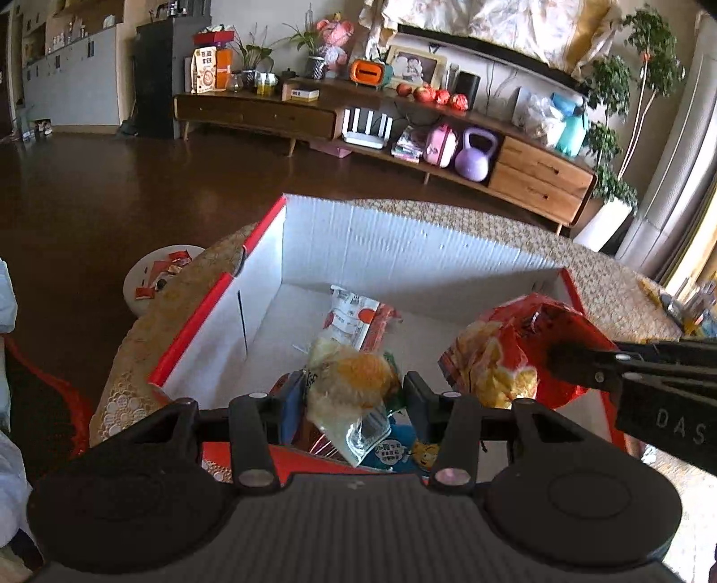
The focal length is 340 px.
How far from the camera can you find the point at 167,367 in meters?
0.151

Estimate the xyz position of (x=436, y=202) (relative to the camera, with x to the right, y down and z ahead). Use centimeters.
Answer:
(42.1, -50.1, 165.3)

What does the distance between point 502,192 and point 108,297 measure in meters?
1.782

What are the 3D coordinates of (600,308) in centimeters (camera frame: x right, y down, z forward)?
(38.5, 1.5, 42.5)

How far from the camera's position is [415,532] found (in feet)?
0.145

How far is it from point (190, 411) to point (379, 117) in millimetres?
1866

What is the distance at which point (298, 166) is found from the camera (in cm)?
174.8

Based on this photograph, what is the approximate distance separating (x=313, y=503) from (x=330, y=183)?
1.718 m

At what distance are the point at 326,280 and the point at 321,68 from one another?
171.1 cm

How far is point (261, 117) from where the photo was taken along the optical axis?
5.424 feet

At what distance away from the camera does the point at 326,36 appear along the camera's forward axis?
1443 mm

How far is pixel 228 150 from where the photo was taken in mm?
1816

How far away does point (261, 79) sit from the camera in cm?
159.2

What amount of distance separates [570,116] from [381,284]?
1633mm

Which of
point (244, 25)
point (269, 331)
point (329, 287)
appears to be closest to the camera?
point (269, 331)

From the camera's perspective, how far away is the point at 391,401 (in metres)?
0.137

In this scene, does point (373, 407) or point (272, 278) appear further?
point (272, 278)

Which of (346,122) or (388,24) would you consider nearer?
(388,24)

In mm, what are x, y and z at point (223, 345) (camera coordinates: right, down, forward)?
(-93, 33, 223)

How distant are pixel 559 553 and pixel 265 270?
28.0cm

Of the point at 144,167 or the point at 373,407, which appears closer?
the point at 373,407

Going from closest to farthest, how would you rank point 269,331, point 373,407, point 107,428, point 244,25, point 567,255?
point 373,407
point 107,428
point 269,331
point 567,255
point 244,25

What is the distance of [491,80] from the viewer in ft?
4.735
